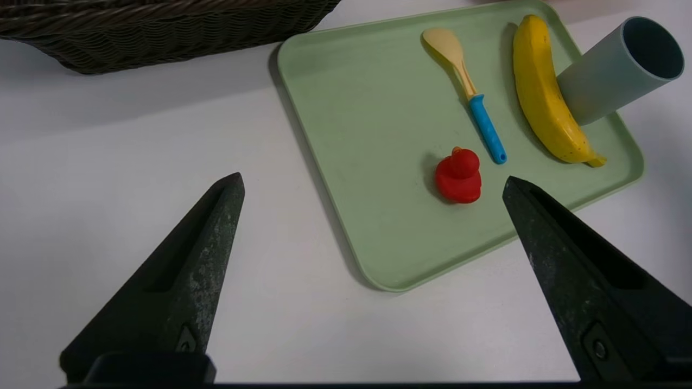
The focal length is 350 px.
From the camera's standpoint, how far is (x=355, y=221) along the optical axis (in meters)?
0.316

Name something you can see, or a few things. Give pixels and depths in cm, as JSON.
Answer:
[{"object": "duck", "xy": [458, 175], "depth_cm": 32.5}]

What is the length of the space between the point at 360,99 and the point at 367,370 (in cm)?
25.2

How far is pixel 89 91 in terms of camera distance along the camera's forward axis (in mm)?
299

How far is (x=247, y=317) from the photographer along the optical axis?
10.77 inches

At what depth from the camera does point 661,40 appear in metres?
0.342

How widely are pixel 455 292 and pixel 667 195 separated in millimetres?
320

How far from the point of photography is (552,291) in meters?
0.097

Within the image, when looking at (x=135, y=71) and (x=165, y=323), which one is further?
(x=135, y=71)

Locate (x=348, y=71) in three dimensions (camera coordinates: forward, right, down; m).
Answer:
(0.364, 0.002, -0.127)

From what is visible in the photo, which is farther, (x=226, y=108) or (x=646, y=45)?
(x=646, y=45)

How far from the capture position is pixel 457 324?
1.020 ft

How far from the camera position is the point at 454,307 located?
1.035ft

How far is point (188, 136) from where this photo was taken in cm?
30.7

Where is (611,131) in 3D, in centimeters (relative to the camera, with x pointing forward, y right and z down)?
(42.9, 33.0, -7.8)

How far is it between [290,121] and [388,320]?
20.2 cm

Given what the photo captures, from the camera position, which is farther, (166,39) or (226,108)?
(226,108)

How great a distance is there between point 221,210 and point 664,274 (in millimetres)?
488
